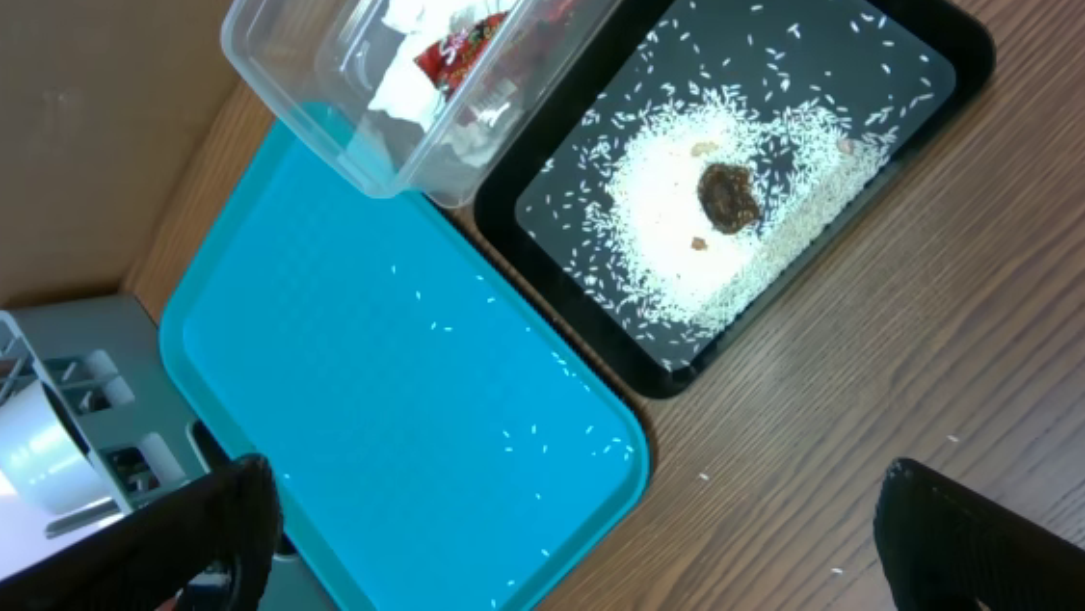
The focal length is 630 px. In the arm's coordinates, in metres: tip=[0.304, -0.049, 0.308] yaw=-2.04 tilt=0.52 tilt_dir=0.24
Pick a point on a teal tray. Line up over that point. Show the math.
Teal tray: pixel (369, 363)
Going straight down, the gripper lands at: (755, 300)
Error right in the picture ≈ -0.299 m
Error up in the picture ≈ -0.065 m
Picture right, in the arm's axes = (cos(yaw), sin(yaw)) = (cos(-2.04), sin(-2.04)) = (-0.452, -0.892)
Picture up, in the arm's axes = (-sin(yaw), cos(yaw)) = (0.892, -0.452)
Move = error right * picture right + error up * picture up = -0.299 * (-0.452, -0.892) + (-0.065) * (0.892, -0.452) = (0.077, 0.296) m
Goal = tip + move = (0.304, -0.049) + (0.077, 0.296) = (0.381, 0.247) m
Length of the move = sqrt(0.077^2 + 0.296^2) = 0.306 m
Lined up to begin with (within 0.02 m)? 0.306 >= 0.02, so no
